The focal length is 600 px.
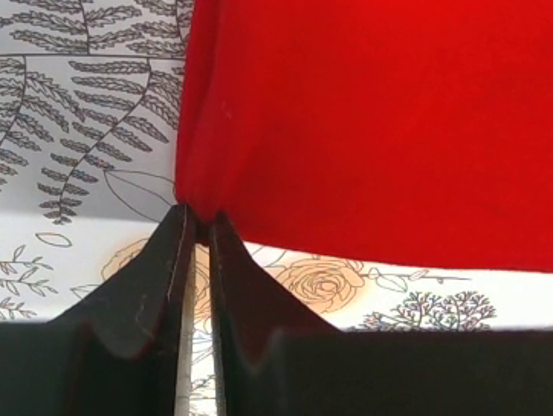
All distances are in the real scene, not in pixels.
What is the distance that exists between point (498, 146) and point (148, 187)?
0.082 m

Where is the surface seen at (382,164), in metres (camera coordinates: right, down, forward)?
(0.024, -0.010, 0.144)

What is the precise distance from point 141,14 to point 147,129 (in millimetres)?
28

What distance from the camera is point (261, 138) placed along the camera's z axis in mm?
135

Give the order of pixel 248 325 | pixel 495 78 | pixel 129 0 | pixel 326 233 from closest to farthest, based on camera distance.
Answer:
pixel 248 325, pixel 129 0, pixel 495 78, pixel 326 233

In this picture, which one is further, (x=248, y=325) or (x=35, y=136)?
(x=35, y=136)

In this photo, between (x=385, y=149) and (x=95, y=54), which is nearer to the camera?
(x=95, y=54)

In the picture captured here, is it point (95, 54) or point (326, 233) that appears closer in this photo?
point (95, 54)

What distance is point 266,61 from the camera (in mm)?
121

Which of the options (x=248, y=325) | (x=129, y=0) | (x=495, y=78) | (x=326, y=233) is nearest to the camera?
(x=248, y=325)

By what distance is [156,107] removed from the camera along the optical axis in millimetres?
127

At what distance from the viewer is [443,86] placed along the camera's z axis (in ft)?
0.429

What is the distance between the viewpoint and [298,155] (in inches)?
5.48

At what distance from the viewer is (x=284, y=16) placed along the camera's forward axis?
4.52 inches

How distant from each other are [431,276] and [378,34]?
0.279ft

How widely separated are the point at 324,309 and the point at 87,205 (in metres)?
0.080

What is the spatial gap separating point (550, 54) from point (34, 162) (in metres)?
0.114

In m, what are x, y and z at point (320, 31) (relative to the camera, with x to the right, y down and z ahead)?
(0.009, -0.035, 0.118)

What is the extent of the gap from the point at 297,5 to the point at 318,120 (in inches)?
1.10

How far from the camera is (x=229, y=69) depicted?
122mm

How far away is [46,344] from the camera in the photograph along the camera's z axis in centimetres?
3.3

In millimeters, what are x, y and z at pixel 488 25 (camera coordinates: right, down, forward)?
(42, -36, 122)

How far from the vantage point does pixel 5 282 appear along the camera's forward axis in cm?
16.0
